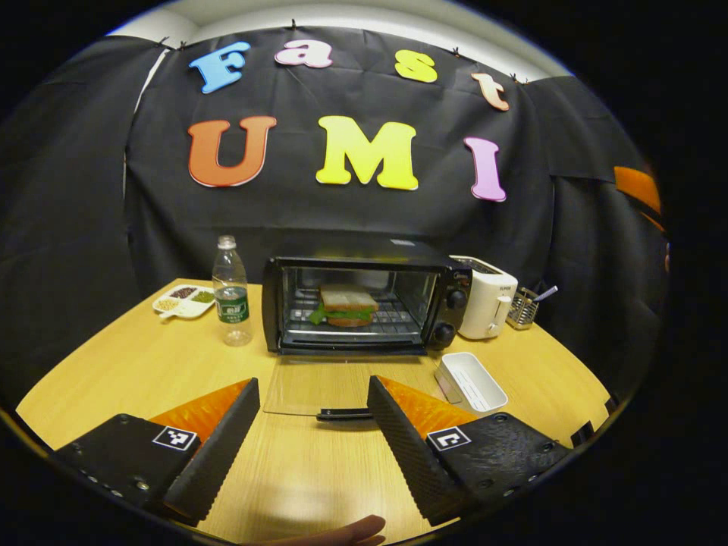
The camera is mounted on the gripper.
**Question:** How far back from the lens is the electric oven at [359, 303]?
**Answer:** I'd say 41.5 centimeters.

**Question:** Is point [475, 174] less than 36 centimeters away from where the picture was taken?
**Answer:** No

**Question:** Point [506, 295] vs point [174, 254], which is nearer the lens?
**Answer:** Looks like point [506, 295].

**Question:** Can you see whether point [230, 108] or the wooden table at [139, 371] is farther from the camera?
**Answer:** It's point [230, 108].

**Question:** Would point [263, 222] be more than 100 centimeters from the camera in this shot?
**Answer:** No

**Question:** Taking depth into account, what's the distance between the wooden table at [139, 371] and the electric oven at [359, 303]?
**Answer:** Straight line: 40.0 centimeters.

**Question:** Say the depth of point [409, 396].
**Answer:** Maybe 11.4 centimeters.

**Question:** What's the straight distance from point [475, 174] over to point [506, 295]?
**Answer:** ~55.2 centimeters

